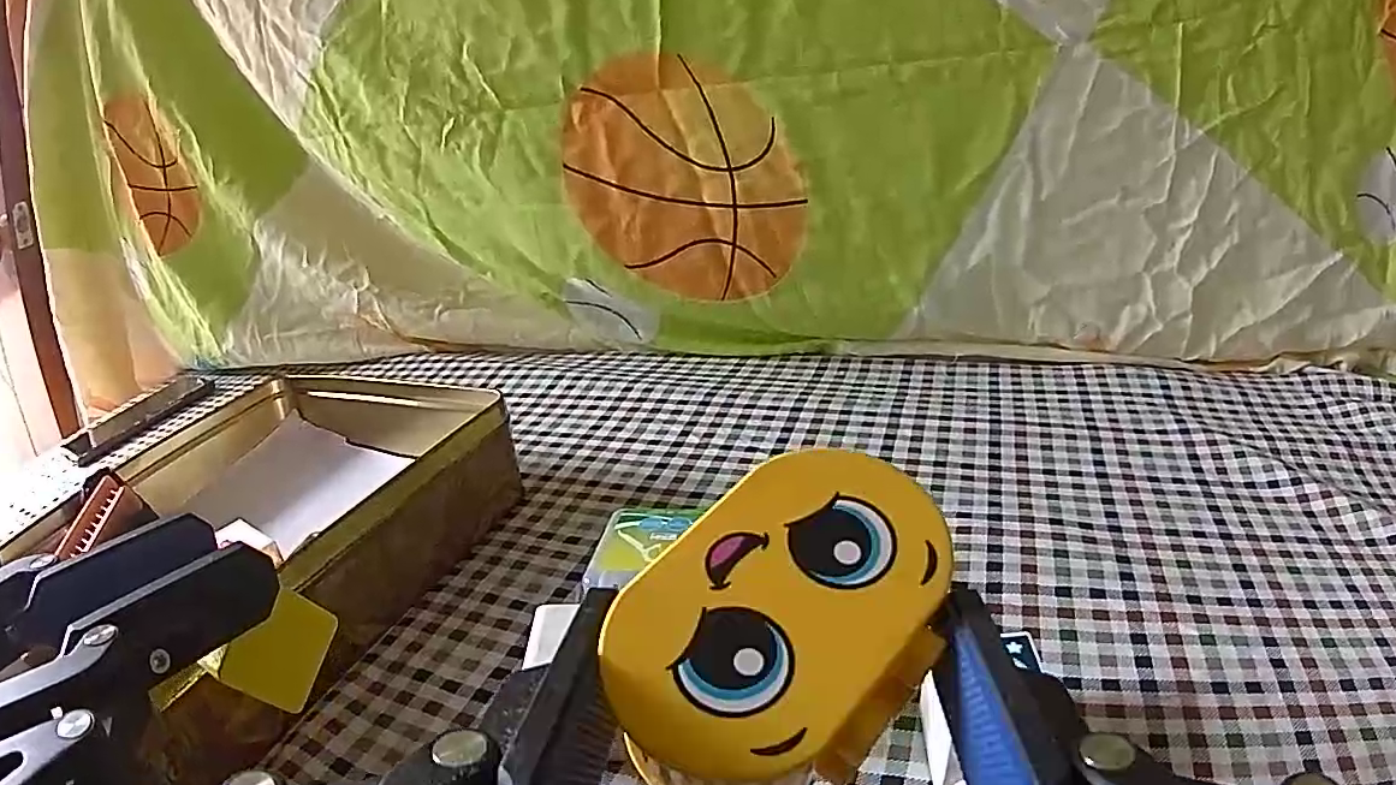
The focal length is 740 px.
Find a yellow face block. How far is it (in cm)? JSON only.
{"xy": [772, 642], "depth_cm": 10.1}
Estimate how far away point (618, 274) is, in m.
0.464
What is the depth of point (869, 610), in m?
0.105
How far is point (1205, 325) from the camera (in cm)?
42.3
